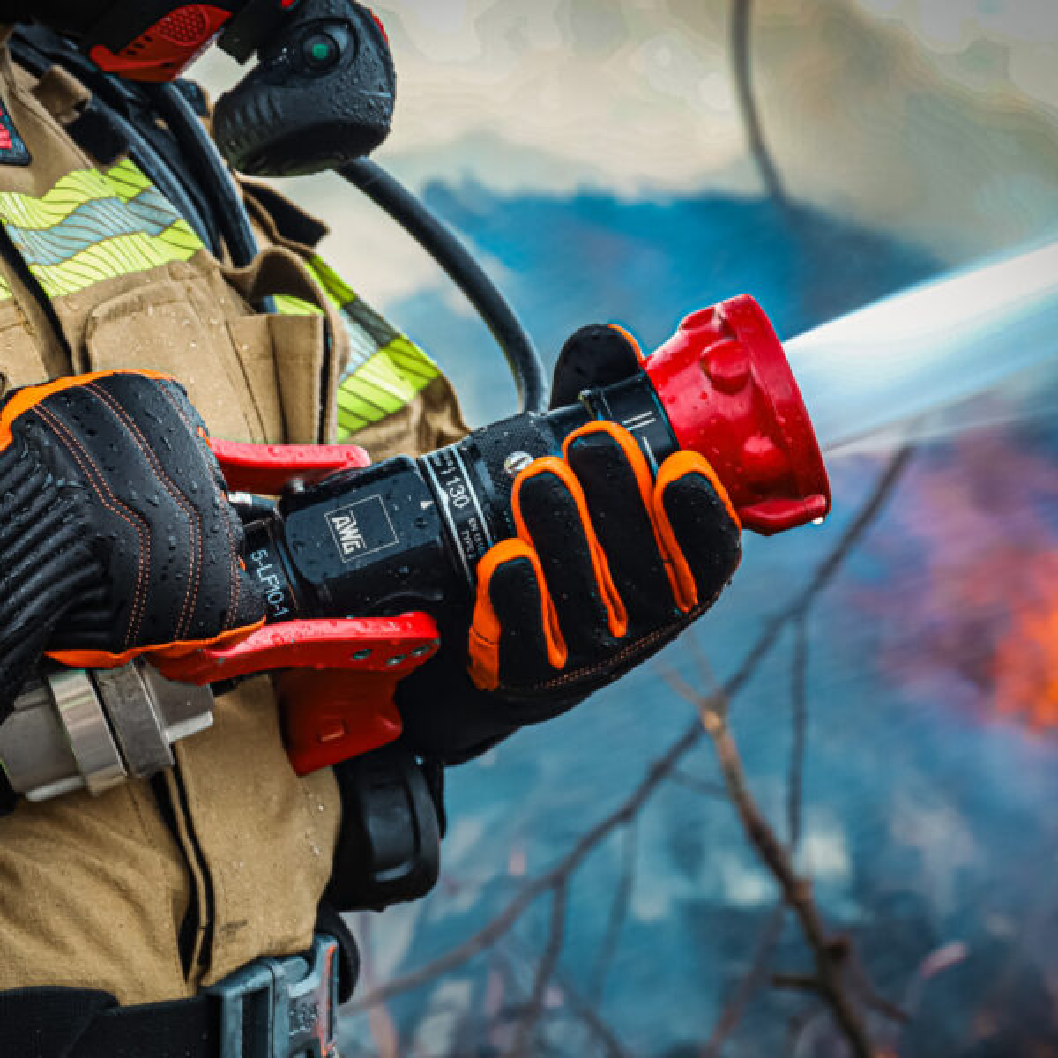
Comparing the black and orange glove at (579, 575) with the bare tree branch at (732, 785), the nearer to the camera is the black and orange glove.
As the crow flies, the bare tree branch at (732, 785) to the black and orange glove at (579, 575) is 71.8 centimeters.
